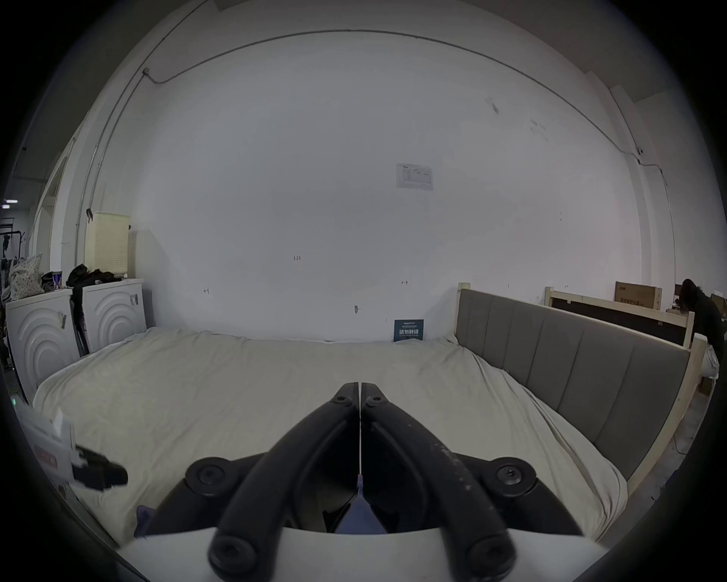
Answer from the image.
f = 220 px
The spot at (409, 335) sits 124 cm from the camera.
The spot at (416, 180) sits 114 cm from the camera.
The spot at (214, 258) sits 114 cm from the camera.
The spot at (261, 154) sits 108 cm from the camera.
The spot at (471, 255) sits 120 cm from the camera.
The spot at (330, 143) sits 109 cm from the camera.
